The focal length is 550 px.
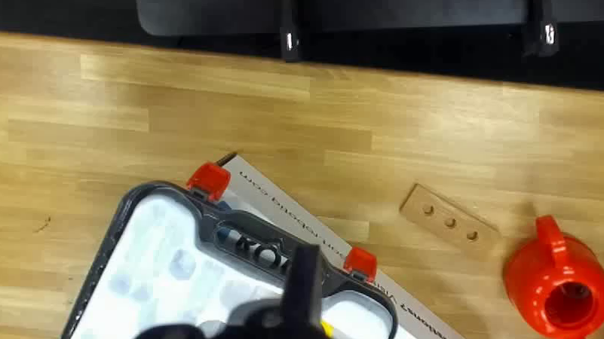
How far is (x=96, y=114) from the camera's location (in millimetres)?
673

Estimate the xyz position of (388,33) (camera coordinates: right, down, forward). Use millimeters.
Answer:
(99, -154, 627)

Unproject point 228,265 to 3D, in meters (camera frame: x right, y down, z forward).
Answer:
(-0.067, 0.089, 0.516)

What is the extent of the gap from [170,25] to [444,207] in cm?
36.8

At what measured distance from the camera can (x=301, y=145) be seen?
0.644 metres

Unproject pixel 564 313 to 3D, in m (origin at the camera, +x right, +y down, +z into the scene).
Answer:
(0.286, 0.157, 0.569)

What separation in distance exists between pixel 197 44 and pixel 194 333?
2.007 feet

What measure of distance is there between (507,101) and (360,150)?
17.4 cm

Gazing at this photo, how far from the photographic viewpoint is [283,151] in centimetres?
64.9

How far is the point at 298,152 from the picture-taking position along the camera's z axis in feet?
2.121

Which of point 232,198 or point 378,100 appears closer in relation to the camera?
point 232,198

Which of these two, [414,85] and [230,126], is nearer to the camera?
[414,85]

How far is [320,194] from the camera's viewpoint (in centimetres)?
65.3

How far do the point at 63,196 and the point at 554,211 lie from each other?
58.2 cm

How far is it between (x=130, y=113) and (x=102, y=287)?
0.708ft

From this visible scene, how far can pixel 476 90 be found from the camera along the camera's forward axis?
23.62 inches

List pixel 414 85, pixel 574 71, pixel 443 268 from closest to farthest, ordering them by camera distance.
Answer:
pixel 414 85 → pixel 443 268 → pixel 574 71

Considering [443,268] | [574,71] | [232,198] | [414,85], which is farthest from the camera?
[574,71]

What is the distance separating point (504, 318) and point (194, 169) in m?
0.416

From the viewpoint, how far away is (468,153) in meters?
0.616

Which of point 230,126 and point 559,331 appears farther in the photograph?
point 230,126

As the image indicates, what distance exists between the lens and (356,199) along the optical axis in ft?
2.124

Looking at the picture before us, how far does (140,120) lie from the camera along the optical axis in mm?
666
